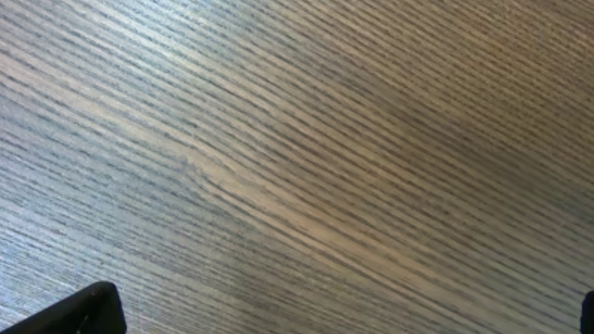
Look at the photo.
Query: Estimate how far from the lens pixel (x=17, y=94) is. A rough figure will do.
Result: 153 millimeters.
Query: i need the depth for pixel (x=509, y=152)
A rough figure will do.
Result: 144 millimeters.
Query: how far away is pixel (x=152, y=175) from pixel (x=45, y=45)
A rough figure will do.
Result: 49 millimeters.
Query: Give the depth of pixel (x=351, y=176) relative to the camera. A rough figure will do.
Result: 149 millimeters.
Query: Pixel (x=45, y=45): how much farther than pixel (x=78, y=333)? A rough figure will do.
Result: 63 millimeters.
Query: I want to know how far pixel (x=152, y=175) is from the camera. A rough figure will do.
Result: 154 millimeters.
